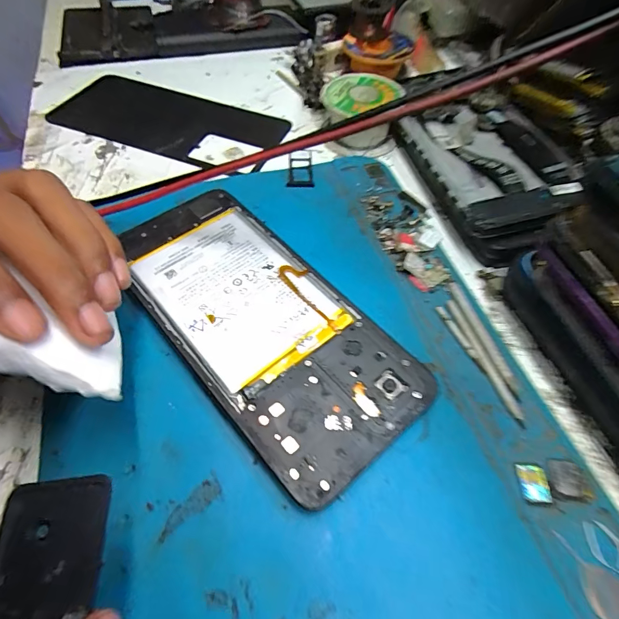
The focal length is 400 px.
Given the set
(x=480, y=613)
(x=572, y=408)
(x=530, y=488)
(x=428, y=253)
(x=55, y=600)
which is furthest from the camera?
(x=428, y=253)

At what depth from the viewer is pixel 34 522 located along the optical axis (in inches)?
4.27

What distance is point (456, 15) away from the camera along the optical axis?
321 mm

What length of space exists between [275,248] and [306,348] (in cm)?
5.9

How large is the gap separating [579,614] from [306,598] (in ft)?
0.288

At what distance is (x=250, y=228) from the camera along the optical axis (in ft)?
0.685

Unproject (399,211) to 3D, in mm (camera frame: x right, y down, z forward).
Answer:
(52, -57, 230)

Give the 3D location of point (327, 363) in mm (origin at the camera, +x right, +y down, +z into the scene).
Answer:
(8, 23, 168)

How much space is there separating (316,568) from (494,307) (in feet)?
0.464

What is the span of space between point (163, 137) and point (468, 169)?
195 mm

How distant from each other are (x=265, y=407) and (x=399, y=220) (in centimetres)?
13.2

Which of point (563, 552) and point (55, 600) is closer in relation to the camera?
point (55, 600)

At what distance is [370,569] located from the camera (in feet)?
0.437

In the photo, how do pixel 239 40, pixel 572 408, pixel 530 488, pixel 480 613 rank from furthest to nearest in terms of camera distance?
pixel 239 40 → pixel 572 408 → pixel 530 488 → pixel 480 613

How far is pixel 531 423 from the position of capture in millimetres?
163

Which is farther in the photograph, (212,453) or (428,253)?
(428,253)

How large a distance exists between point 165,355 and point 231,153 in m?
0.155

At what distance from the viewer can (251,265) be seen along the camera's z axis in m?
0.195

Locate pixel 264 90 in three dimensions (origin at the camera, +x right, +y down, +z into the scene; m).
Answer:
(-0.035, -0.171, 0.312)

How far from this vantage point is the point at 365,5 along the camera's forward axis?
0.294 meters

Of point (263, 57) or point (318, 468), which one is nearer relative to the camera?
point (318, 468)

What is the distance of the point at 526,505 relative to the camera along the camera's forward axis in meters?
0.146

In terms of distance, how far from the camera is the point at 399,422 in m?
0.155
